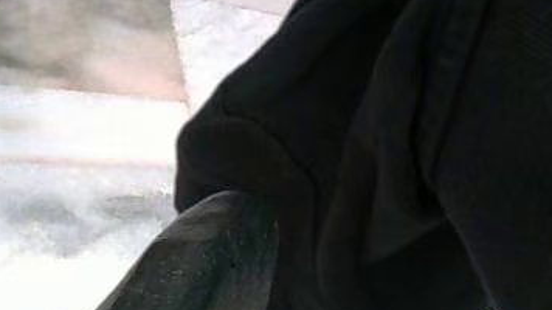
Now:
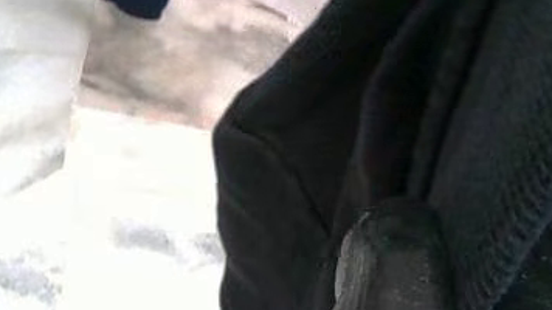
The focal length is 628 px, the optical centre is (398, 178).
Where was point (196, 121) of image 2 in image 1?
[78, 85]
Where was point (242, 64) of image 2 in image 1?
[120, 20]
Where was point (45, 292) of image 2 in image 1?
out of view
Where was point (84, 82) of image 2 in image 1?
out of view
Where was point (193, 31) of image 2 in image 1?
out of view
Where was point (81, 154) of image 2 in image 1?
out of view
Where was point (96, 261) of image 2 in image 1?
out of view
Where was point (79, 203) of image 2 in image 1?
out of view
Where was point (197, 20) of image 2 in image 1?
out of view
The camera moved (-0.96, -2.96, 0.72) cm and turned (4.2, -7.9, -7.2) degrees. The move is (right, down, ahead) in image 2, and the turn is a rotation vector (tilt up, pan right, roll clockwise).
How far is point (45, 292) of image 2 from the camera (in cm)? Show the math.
Same point in image 1: out of view, so can't triangulate
Estimated depth ≈ 73.6 cm
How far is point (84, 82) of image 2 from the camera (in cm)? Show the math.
Same point in image 1: out of view, so can't triangulate
Estimated depth ≈ 91.3 cm
